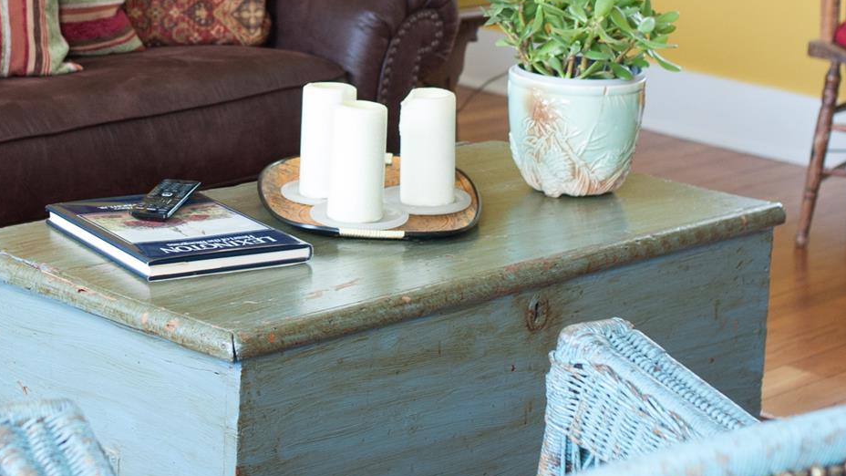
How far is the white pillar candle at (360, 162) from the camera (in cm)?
259.4
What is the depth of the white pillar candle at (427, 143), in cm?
265.2
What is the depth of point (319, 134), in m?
2.678
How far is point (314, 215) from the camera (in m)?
2.646
